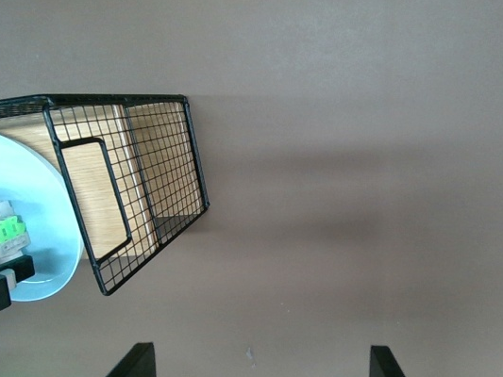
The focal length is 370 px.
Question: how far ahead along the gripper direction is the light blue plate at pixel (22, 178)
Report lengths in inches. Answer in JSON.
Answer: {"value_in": 8.5}

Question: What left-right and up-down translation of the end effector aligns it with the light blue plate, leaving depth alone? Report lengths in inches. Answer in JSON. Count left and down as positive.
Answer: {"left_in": 10.2, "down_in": -3.1}

